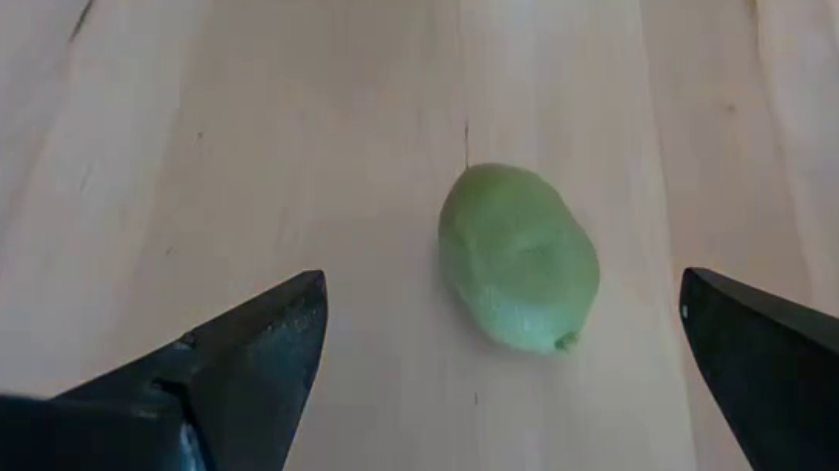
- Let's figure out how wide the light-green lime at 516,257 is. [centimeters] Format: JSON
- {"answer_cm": 4.0}
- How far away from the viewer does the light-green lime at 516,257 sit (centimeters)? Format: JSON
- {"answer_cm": 13.8}
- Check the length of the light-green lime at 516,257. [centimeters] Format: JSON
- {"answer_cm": 5.8}
